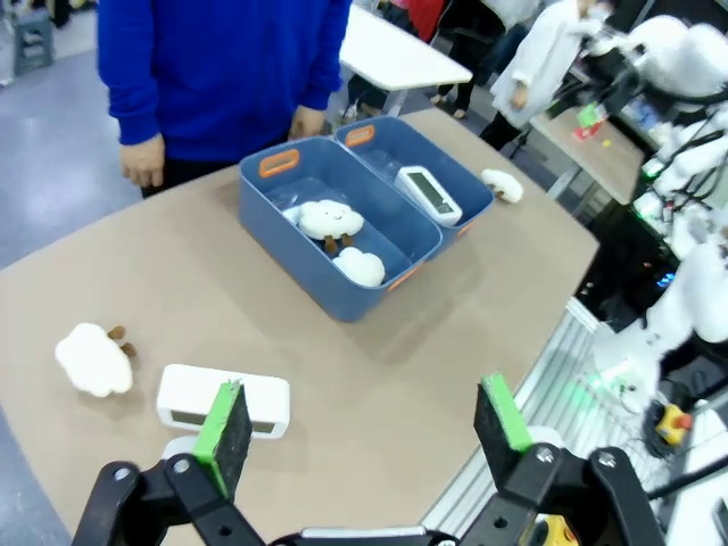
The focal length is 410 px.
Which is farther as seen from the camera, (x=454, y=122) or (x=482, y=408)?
(x=454, y=122)

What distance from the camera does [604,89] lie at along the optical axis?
529 millimetres

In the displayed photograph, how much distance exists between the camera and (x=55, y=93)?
1.920 m

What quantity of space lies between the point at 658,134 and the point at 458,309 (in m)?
3.869

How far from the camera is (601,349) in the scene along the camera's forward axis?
0.883m

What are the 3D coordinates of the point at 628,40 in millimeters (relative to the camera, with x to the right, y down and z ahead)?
(434, -391, 494)

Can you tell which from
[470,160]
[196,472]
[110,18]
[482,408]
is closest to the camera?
[196,472]

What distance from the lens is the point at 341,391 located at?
504mm

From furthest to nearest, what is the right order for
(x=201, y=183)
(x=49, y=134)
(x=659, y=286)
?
(x=659, y=286)
(x=49, y=134)
(x=201, y=183)

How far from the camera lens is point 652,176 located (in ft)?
6.782

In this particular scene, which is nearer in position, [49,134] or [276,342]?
[276,342]

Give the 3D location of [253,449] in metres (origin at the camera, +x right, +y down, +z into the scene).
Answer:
(-0.123, 0.190, 0.422)

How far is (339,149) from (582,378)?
74.9cm

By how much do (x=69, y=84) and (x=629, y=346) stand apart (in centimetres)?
315.8

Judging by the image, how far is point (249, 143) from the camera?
2.591ft

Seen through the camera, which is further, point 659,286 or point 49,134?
point 659,286

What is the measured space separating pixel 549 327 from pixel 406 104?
2.734m

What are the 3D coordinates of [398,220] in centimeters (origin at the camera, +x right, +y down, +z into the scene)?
(5.6, -9.5, 65.4)

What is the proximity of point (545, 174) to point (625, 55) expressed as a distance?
9.538 ft

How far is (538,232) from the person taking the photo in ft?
2.923

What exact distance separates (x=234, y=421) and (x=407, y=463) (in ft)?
1.325

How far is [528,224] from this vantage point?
2.940 ft

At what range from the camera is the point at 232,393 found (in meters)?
0.128
